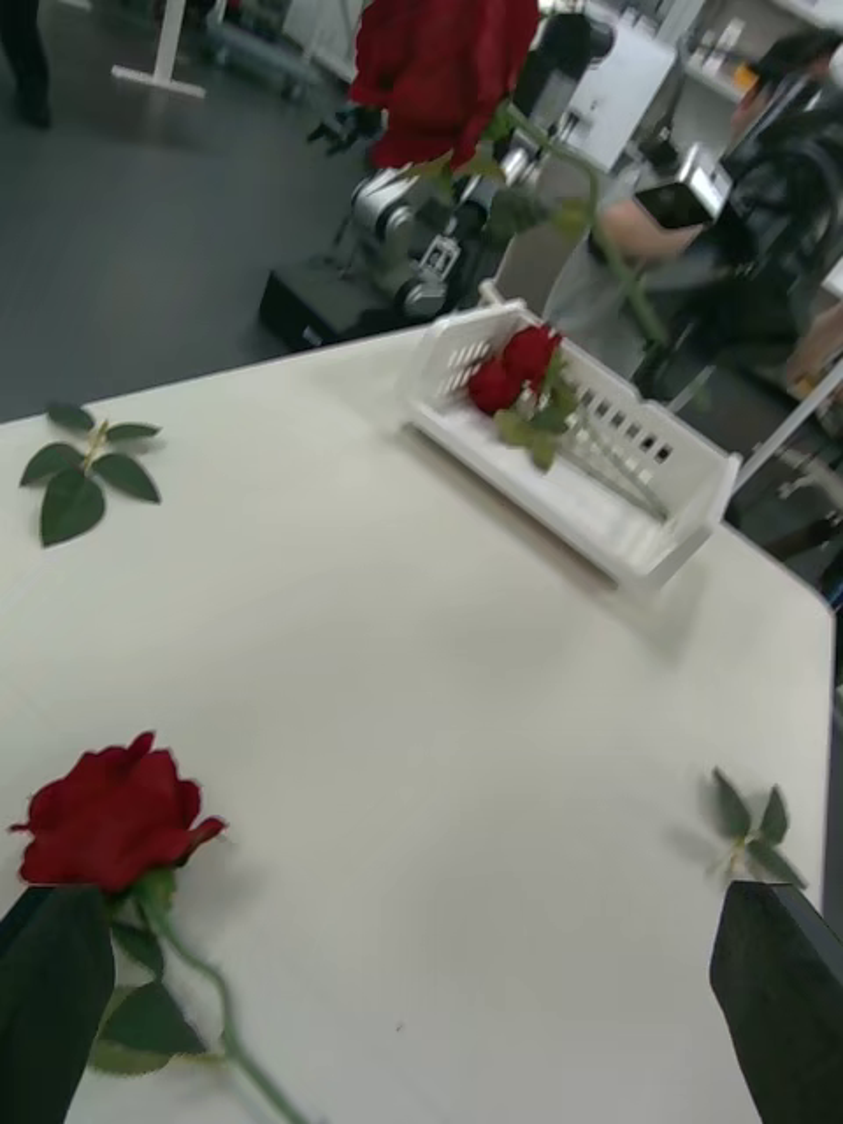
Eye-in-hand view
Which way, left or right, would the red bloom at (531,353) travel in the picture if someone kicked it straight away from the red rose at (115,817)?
Right.
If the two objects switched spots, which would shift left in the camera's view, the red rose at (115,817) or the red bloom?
The red bloom.
